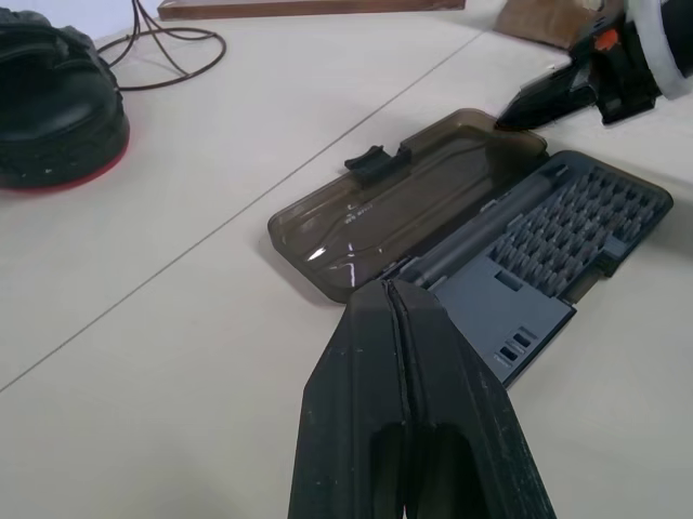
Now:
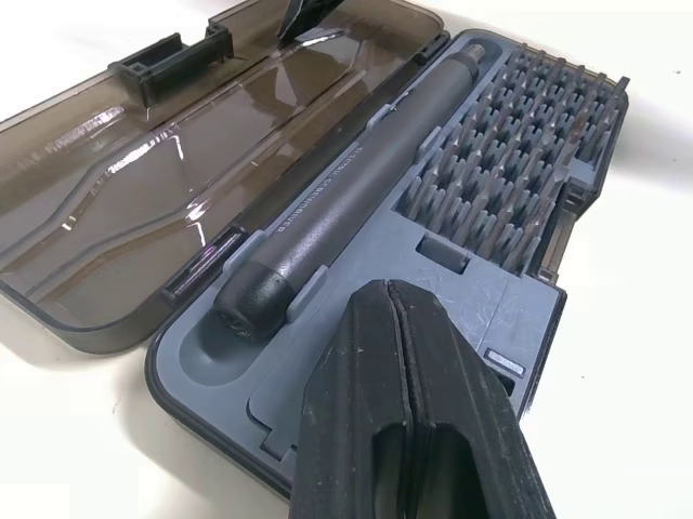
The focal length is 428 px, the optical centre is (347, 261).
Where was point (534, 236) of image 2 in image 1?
moved
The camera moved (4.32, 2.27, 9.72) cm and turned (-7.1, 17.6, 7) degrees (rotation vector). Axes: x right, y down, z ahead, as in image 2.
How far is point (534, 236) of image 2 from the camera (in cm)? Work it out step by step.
Same point in image 1: it moved, so can't triangulate
Depth by eye ~ 13.5 cm
